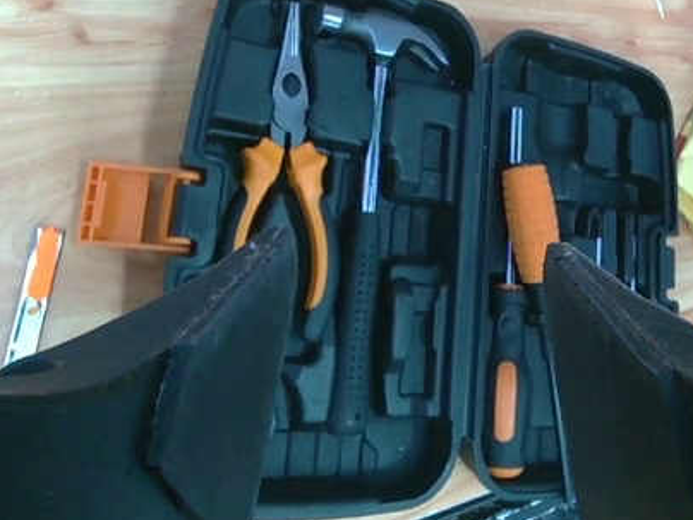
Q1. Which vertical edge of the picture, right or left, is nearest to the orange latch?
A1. Left.

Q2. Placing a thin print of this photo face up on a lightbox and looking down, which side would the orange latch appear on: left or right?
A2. Left.

